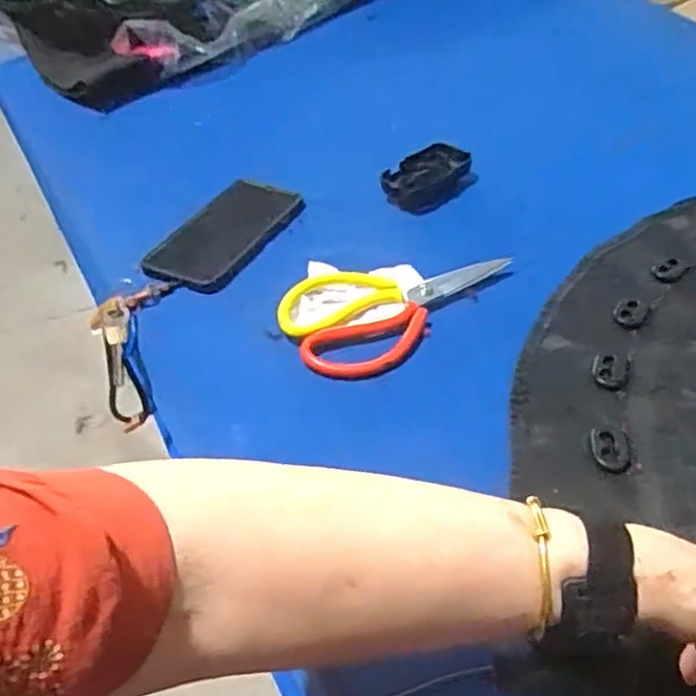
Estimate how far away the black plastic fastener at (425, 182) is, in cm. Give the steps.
Edge pixels: (389, 202), (469, 152)
True size ≈ 9.9 cm
Size in the image = √((469 − 389)² + (202 − 152)²) = 94 px
Focal length ≈ 690 px
Depth = focal length × true size / size in the image = 690 × 9.9 / 94 = 72.7 cm
